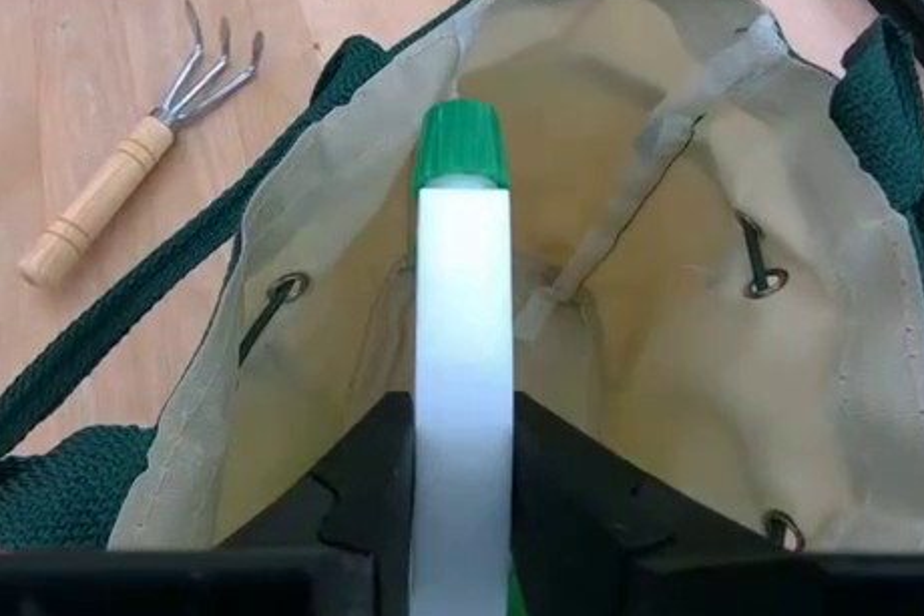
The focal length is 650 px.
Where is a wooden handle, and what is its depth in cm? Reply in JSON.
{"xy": [83, 221], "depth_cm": 27.2}
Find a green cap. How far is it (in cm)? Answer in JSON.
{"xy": [460, 141], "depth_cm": 10.8}
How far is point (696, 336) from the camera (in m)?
0.170
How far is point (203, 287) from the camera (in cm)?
27.9
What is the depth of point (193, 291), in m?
0.279
